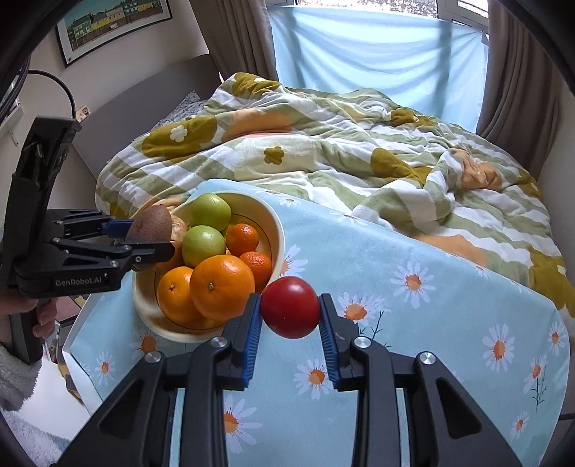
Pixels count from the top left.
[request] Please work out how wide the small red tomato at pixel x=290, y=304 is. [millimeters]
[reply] ~29 millimeters
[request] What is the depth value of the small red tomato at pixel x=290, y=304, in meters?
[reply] ~0.102 meters
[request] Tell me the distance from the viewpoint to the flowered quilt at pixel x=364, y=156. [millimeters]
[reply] ~577 millimeters
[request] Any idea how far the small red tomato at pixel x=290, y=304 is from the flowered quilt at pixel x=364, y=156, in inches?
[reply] ~23.5 inches
